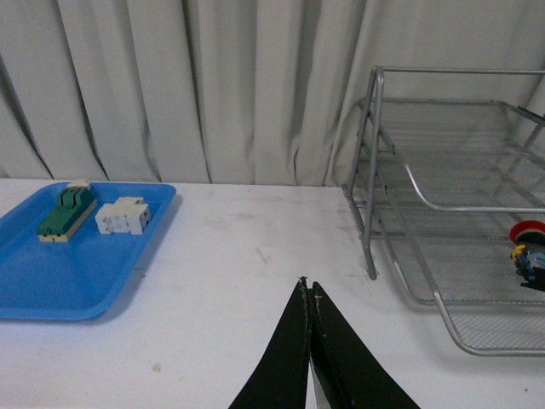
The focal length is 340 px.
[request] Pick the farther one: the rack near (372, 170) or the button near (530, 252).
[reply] the rack
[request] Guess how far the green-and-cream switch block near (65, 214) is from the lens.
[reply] 57.2 cm
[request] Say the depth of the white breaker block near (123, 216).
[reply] 55.9 cm
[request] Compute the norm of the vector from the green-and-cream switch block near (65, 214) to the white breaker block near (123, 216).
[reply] 10.8 cm
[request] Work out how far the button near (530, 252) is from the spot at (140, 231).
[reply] 53.4 cm
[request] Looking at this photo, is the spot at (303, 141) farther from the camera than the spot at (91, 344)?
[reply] yes
